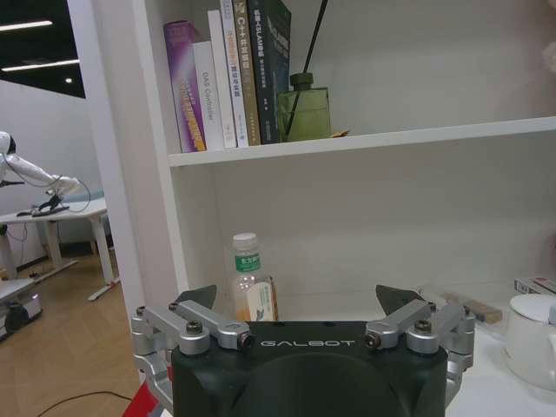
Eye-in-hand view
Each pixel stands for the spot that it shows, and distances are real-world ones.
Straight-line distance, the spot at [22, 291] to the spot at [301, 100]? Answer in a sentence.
The real-world distance between the spot at [22, 291] and the spot at [301, 100] is approximately 2.900 m.
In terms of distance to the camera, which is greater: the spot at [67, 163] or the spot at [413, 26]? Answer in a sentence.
In terms of distance to the camera, between the spot at [67, 163] and the spot at [413, 26] the larger belongs to the spot at [67, 163].
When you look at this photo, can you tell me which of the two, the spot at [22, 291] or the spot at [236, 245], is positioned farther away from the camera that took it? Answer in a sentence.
Comparing the spot at [236, 245] and the spot at [22, 291], the more distant object is the spot at [22, 291].
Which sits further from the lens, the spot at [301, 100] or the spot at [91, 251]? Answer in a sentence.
Of the spot at [91, 251] and the spot at [301, 100], the more remote from the camera is the spot at [91, 251].
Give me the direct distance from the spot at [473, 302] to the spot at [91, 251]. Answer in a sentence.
The segment joining the spot at [473, 302] and the spot at [91, 251] has a length of 4.629 m.
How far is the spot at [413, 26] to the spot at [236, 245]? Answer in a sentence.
The 3D distance between the spot at [413, 26] and the spot at [236, 245] comes to 0.552 m.
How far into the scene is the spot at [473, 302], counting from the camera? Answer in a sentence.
From the lens, the spot at [473, 302] is about 0.653 m away.
